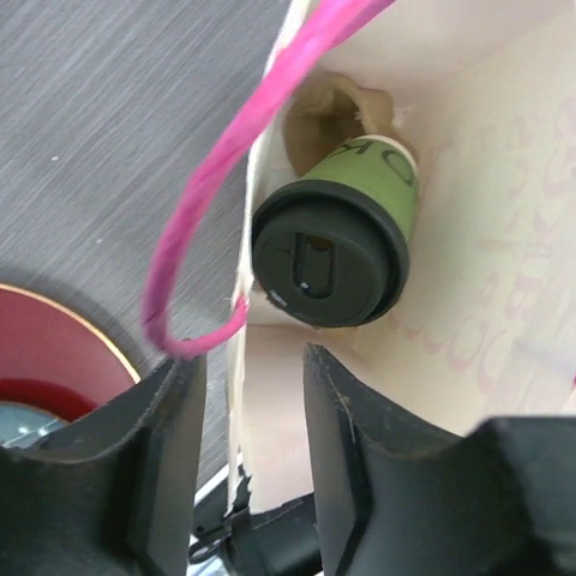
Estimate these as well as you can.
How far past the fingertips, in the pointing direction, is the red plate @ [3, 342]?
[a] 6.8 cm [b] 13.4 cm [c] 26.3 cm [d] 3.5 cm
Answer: b
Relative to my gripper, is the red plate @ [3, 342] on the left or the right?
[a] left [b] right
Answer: a
